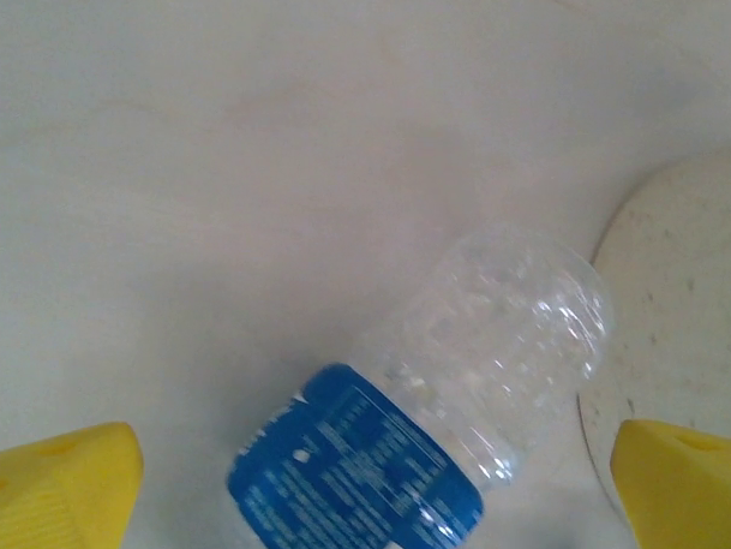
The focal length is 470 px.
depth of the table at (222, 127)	164 mm.
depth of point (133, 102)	154 mm.
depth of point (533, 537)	204 mm.
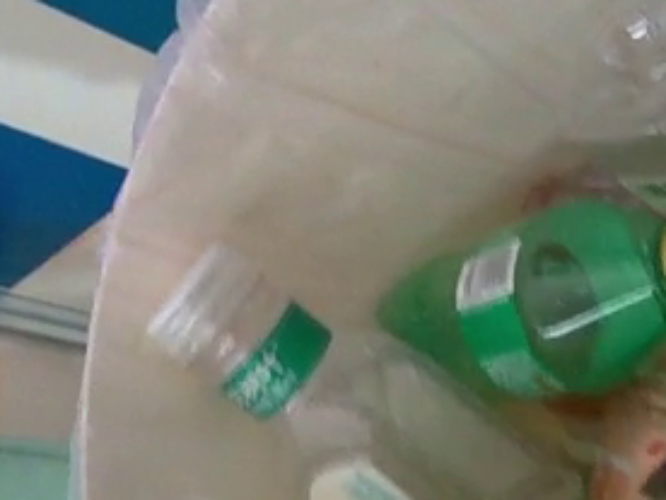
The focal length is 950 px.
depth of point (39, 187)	705 mm.
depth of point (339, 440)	309 mm.
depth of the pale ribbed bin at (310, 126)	340 mm.
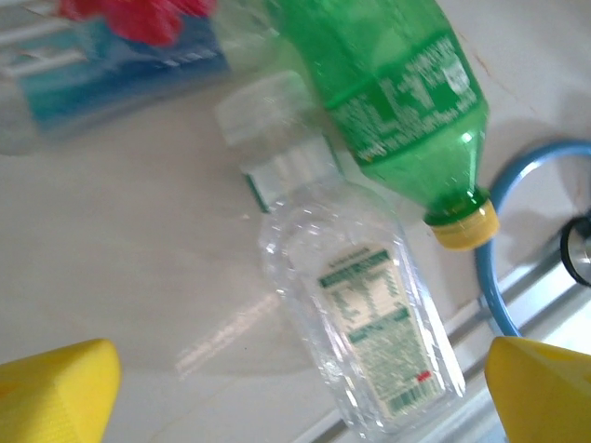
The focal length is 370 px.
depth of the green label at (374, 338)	145 mm.
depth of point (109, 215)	174 mm.
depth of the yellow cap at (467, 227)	167 mm.
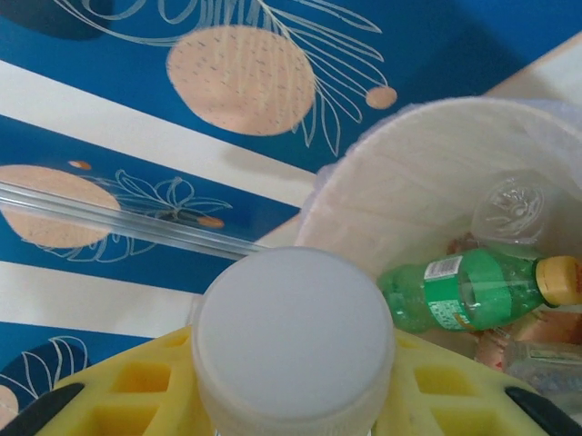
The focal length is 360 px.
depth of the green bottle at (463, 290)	260 mm.
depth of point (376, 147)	264 mm.
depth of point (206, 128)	484 mm.
